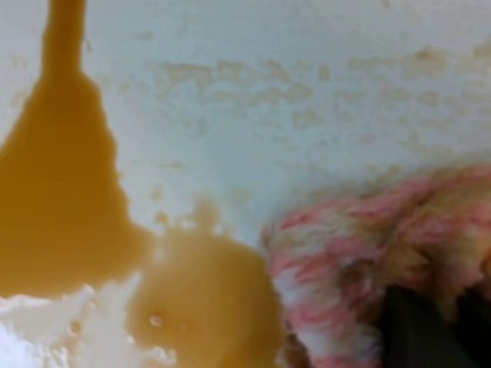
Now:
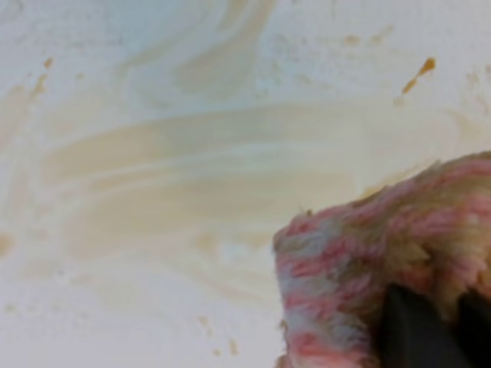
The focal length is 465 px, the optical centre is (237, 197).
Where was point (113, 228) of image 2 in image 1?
out of view
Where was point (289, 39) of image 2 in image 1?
[321, 54]
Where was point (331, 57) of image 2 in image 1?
[422, 89]
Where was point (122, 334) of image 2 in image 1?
out of view
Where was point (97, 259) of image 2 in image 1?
out of view
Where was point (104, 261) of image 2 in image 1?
out of view
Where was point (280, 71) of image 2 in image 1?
[308, 134]
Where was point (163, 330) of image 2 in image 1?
out of view
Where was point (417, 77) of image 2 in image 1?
out of view
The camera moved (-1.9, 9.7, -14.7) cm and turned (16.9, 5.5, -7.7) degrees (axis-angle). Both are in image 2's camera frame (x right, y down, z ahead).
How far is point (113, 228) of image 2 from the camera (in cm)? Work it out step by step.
In image 1: out of view, so can't triangulate
Depth by eye ≈ 26.4 cm
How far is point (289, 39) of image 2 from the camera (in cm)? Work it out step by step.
In image 1: (321, 54)
Lens distortion: small
With the camera's turn undone = (321, 54) rotated by (-16.9, -5.5, 7.7) degrees = (281, 205)
Shift in y = 205 - 39 = 166 px
Pixels from centre = 205 - 197 = 8 px
Depth = (focal length · move down - pixels from centre · move ahead) / shift = (465 · 9.7 - 8 · (-14.7)) / 166 = (4510.5 - (-117.6)) / 166 = 4628.1 / 166 = 27.9 cm
